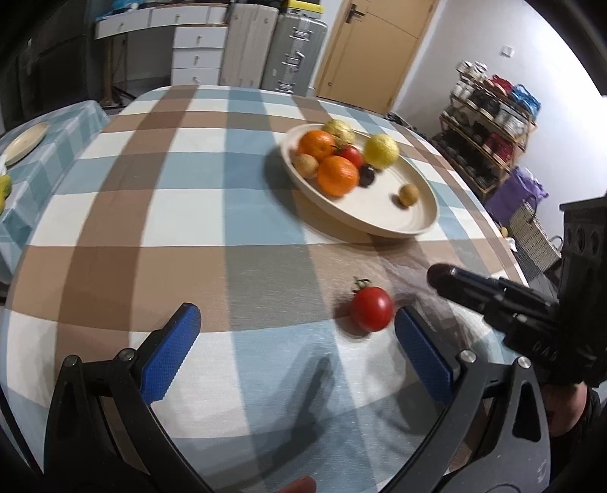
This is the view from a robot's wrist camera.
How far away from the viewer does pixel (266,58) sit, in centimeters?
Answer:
124.3 cm
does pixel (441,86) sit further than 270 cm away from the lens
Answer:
No
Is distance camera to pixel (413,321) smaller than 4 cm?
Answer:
No
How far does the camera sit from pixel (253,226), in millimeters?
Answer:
186 mm
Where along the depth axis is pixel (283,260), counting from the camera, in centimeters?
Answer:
17.3 cm
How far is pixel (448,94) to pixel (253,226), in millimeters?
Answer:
2344 mm
